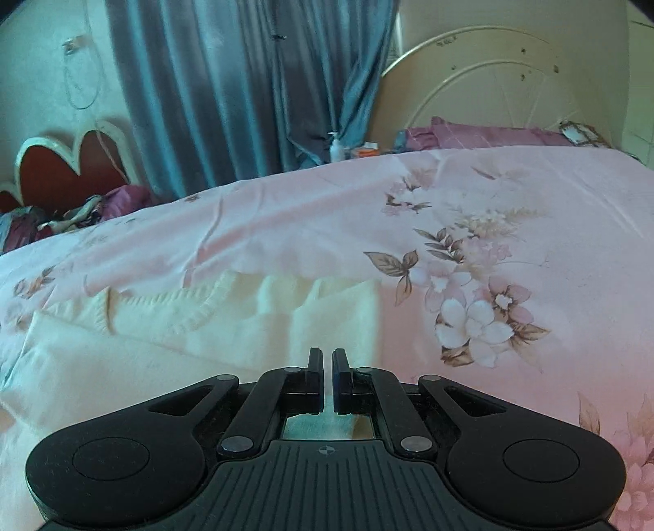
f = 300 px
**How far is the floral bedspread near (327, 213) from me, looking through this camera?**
32.7 cm

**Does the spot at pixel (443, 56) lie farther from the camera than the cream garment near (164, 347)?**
Yes

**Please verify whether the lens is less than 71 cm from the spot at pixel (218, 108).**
No

